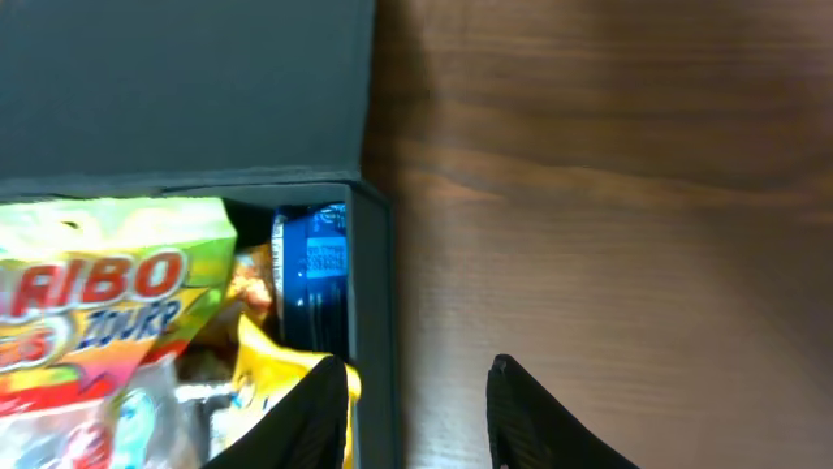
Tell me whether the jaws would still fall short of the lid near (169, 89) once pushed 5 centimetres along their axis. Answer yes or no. yes
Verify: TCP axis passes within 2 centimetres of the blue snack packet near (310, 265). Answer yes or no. no
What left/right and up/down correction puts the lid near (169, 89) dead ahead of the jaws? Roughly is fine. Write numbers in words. left by ten centimetres, up by five centimetres
